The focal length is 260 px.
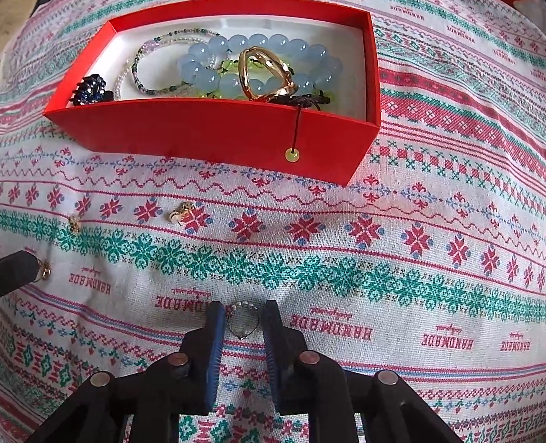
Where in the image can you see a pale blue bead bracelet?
[278, 43]

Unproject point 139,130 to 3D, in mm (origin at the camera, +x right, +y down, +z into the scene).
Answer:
(-68, -49, 115)

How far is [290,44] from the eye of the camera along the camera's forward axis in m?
0.112

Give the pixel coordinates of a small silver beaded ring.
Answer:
(242, 320)

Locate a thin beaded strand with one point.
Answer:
(152, 66)

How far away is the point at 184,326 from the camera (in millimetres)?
113

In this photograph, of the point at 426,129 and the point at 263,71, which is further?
the point at 426,129

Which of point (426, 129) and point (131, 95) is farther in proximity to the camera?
point (426, 129)

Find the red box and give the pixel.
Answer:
(210, 128)

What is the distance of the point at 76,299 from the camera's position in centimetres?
11.7

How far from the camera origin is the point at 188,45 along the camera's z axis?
123mm

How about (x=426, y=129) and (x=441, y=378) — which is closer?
(x=441, y=378)

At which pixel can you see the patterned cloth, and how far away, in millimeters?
(420, 254), 112 millimeters

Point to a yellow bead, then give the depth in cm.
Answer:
[292, 154], 10.0 cm

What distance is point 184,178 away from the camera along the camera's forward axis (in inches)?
5.28

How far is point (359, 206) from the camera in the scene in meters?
0.126

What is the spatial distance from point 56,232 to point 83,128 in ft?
0.231

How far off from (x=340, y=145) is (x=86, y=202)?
0.155 m

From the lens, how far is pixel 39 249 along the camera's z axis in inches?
4.87

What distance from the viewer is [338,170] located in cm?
12.0

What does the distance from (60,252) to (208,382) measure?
0.450 feet

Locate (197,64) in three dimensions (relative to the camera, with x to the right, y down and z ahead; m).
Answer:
(-0.035, -0.079, 0.106)
